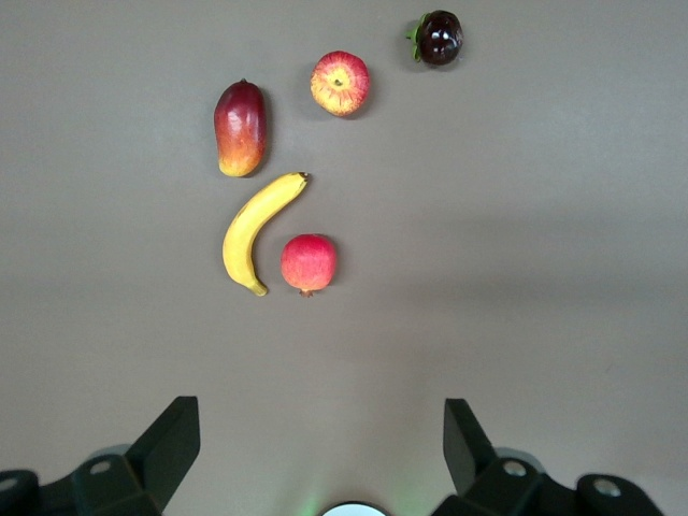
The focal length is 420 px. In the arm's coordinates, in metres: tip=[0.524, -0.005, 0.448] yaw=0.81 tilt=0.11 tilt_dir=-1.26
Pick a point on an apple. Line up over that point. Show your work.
Apple: pixel (340, 83)
Going straight down, the gripper lands at: (356, 247)
Gap right in the picture ≈ -0.014 m
Gap up in the picture ≈ 0.213 m
Picture right, in the arm's axes = (cos(yaw), sin(yaw)) = (cos(0.81), sin(0.81)) = (0.689, 0.724)
Picture up, in the arm's axes = (-sin(yaw), cos(yaw)) = (-0.724, 0.689)
Move = gap right × picture right + gap up × picture up = -0.014 × (0.689, 0.724) + 0.213 × (-0.724, 0.689) = (-0.164, 0.137) m
Target = tip + move = (0.524, -0.005) + (-0.164, 0.137) = (0.360, 0.132) m
Distance to move = √((-0.164)² + 0.137²) = 0.214 m
Lined up already (within 0.02 m)? 0.214 ≥ 0.02, so no
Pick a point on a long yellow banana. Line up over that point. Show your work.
Long yellow banana: pixel (256, 230)
Going straight down, the gripper lands at: (356, 247)
Gap right in the picture ≈ -0.139 m
Gap up in the picture ≈ 0.031 m
Picture right, in the arm's axes = (cos(yaw), sin(yaw)) = (cos(0.81), sin(0.81)) = (0.689, 0.724)
Picture up, in the arm's axes = (-sin(yaw), cos(yaw)) = (-0.724, 0.689)
Move = gap right × picture right + gap up × picture up = -0.139 × (0.689, 0.724) + 0.031 × (-0.724, 0.689) = (-0.118, -0.079) m
Target = tip + move = (0.524, -0.005) + (-0.118, -0.079) = (0.406, -0.084) m
Distance to move = √((-0.118)² + (-0.079)²) = 0.142 m
Lined up already (within 0.02 m)? 0.142 ≥ 0.02, so no
